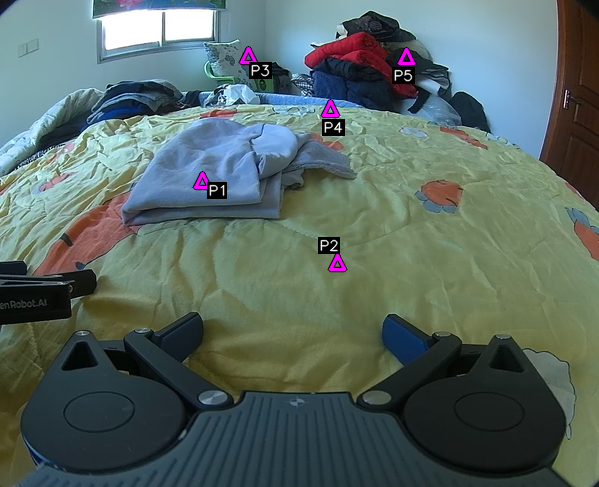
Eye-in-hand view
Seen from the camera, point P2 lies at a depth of 0.188 metres.
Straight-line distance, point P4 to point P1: 0.548 metres.
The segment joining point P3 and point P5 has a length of 1.649 metres.
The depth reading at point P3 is 2.229 metres.
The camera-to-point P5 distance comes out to 1.293 metres.
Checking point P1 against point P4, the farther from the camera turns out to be point P4.
